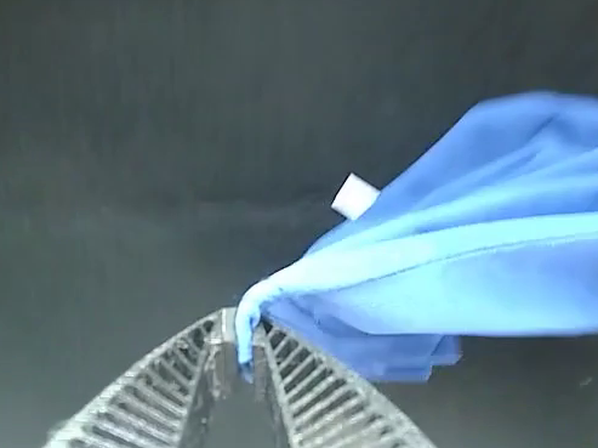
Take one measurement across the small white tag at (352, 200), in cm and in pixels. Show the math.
Physical size: about 2.1 cm
Opposite edges: (343, 215), (365, 181)
Apparent size = sqrt((365 - 343)^2 + (215 - 181)^2) = 40 px
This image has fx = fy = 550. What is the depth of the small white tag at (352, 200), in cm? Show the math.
Distance from the camera = focal length * physical size / apparent size = 550 * 2.1 / 40 = 28.9 cm
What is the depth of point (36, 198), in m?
0.325
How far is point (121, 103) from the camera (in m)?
0.320
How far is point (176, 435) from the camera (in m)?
0.095
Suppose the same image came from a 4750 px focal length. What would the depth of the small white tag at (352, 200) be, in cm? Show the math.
Distance from the camera = focal length * physical size / apparent size = 4750 * 2.1 / 40 = 249.4 cm
